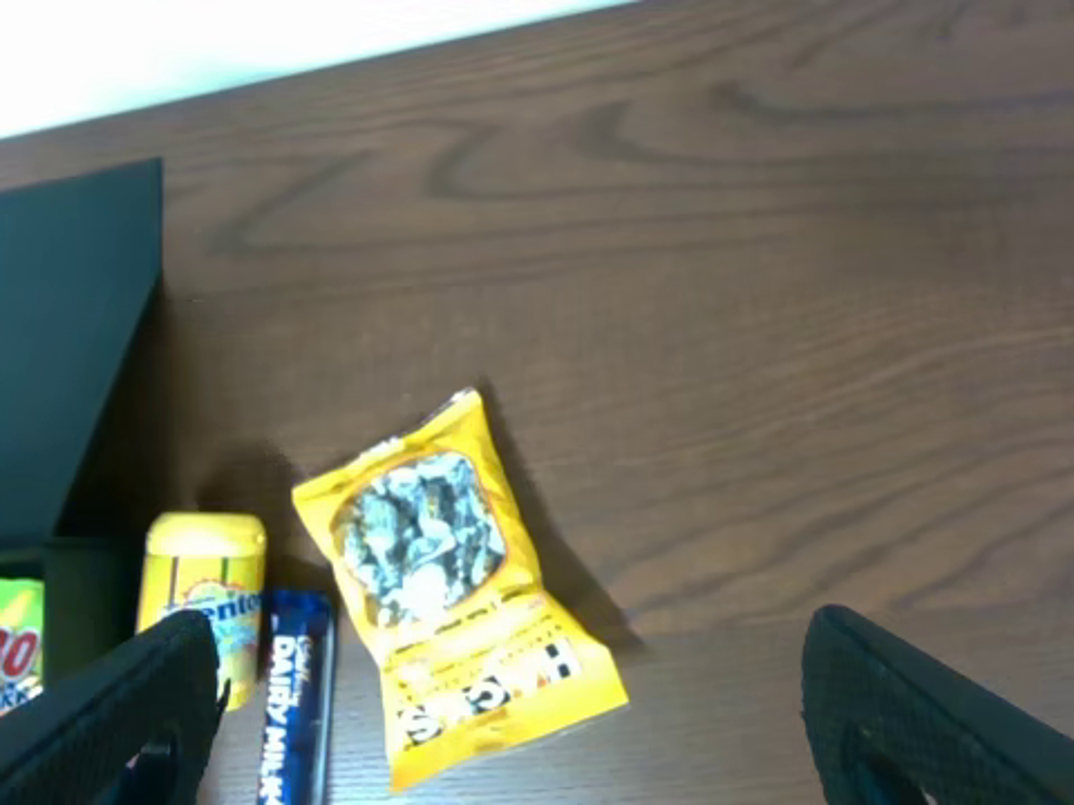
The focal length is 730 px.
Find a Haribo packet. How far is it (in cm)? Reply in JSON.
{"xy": [497, 671], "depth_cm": 33.1}
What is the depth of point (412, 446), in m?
0.376
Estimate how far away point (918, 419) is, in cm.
34.9
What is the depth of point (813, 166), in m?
0.384
